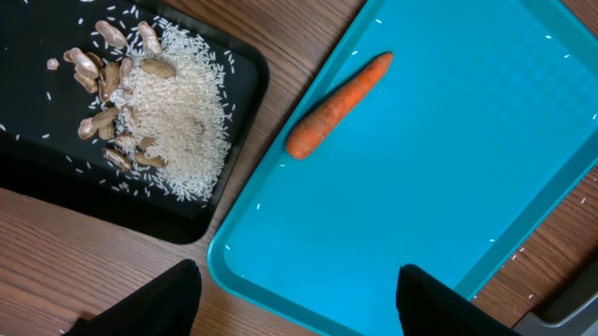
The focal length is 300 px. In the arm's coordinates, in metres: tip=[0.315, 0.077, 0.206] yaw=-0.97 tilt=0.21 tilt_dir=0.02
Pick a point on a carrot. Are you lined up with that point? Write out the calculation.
Carrot: pixel (310, 132)
Where the gripper would land: (274, 146)
Error right in the image ≈ 0.032 m
Error up in the image ≈ 0.016 m
Image right, in the arm's axes = (cos(yaw), sin(yaw)) = (cos(-0.97), sin(-0.97)) = (0.565, -0.825)
Image up, in the arm's axes = (-sin(yaw), cos(yaw)) = (0.825, 0.565)
Move = error right * image right + error up * image up = 0.032 * (0.565, -0.825) + 0.016 * (0.825, 0.565) = (0.031, -0.017) m
New position = tip + move = (0.315, 0.077) + (0.031, -0.017) = (0.346, 0.060) m
Distance to move = sqrt(0.031^2 + (-0.017)^2) = 0.035 m
Lined up (within 0.02 m)? 0.035 >= 0.02, so no
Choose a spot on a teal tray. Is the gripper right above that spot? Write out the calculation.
Teal tray: pixel (439, 174)
Where the gripper would land: (274, 146)
Error right in the image ≈ 0.176 m
Error up in the image ≈ -0.035 m
Image right, in the arm's axes = (cos(yaw), sin(yaw)) = (cos(-0.97), sin(-0.97)) = (0.565, -0.825)
Image up, in the arm's axes = (-sin(yaw), cos(yaw)) = (0.825, 0.565)
Move = error right * image right + error up * image up = 0.176 * (0.565, -0.825) + (-0.035) * (0.825, 0.565) = (0.071, -0.165) m
New position = tip + move = (0.315, 0.077) + (0.071, -0.165) = (0.386, -0.088) m
Distance to move = sqrt(0.071^2 + (-0.165)^2) = 0.180 m
Lined up (within 0.02 m)? 0.180 >= 0.02, so no
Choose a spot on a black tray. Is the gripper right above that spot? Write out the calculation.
Black tray: pixel (42, 32)
Where the gripper would land: (274, 146)
Error right in the image ≈ -0.190 m
Error up in the image ≈ 0.098 m
Image right, in the arm's axes = (cos(yaw), sin(yaw)) = (cos(-0.97), sin(-0.97)) = (0.565, -0.825)
Image up, in the arm's axes = (-sin(yaw), cos(yaw)) = (0.825, 0.565)
Move = error right * image right + error up * image up = -0.190 * (0.565, -0.825) + 0.098 * (0.825, 0.565) = (-0.026, 0.212) m
New position = tip + move = (0.315, 0.077) + (-0.026, 0.212) = (0.289, 0.289) m
Distance to move = sqrt((-0.026)^2 + 0.212^2) = 0.214 m
Lined up (within 0.02 m)? 0.214 >= 0.02, so no
